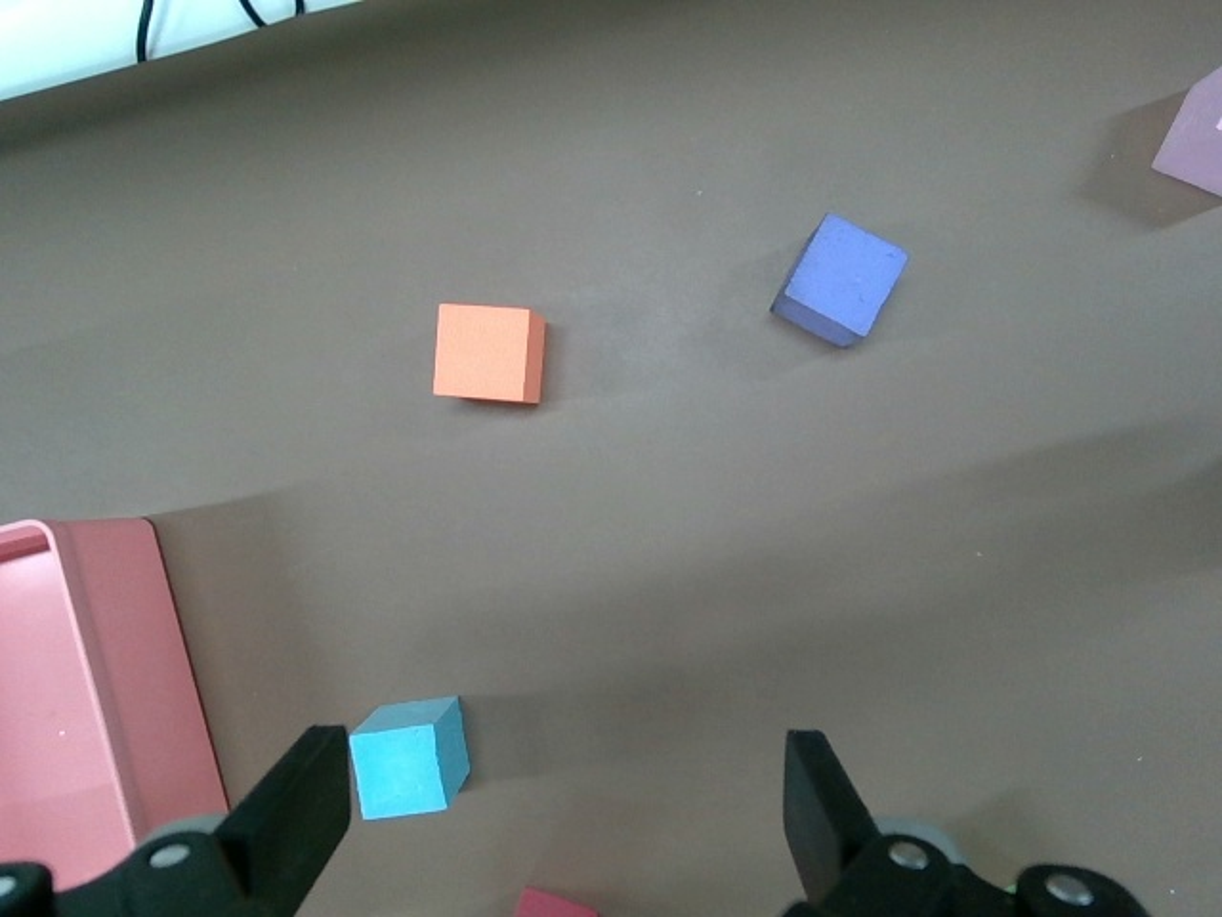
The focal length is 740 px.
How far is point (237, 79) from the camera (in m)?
0.545
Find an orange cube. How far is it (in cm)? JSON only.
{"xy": [487, 356], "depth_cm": 47.9}
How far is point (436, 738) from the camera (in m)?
0.500
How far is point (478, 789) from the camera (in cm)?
55.8
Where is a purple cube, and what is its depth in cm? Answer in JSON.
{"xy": [839, 279], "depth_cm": 46.4}
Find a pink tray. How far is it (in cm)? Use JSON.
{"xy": [96, 688], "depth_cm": 46.4}
